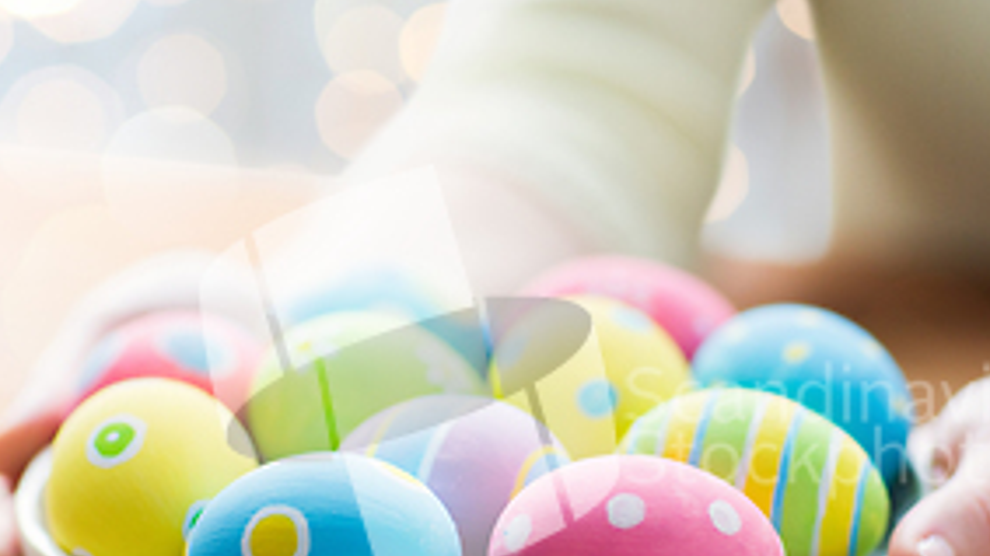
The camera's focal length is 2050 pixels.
Judging from the image, the striped egg near (778, 473) is about 5.5 centimetres long.
Measured from the camera, the striped egg near (778, 473) is 45.0 centimetres away.
The estimated depth of the colored egg near (631, 554) from the camera is 40.4 centimetres.
